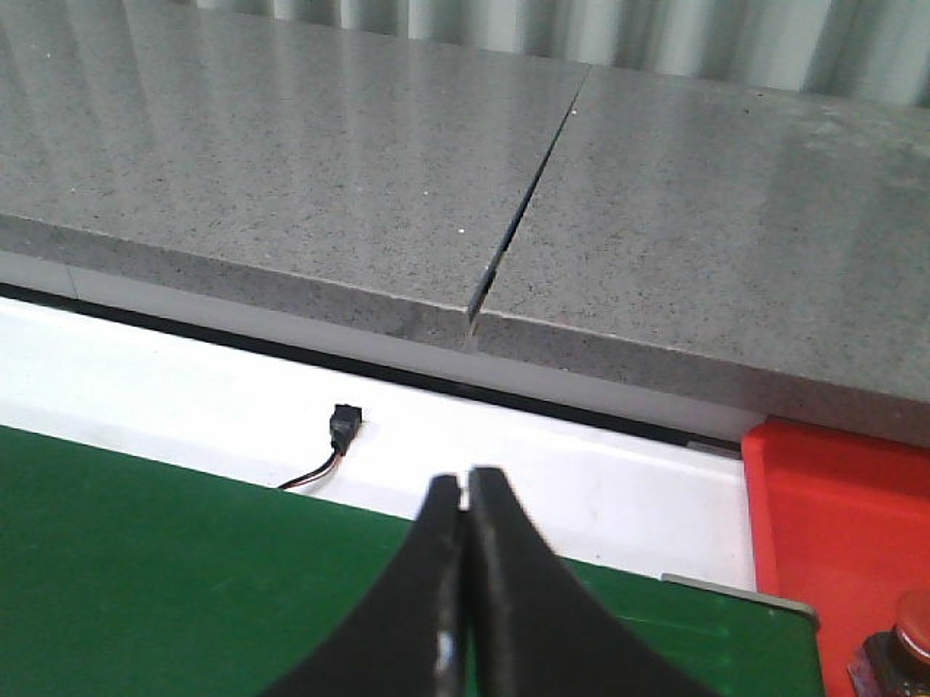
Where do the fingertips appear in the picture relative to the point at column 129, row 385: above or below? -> Below.
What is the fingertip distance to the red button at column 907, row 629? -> Approximately 13.6 in.
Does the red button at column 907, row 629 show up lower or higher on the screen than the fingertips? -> Lower.
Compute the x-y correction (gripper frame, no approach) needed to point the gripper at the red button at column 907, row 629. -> Right: 8.6 in / down: 7.6 in.
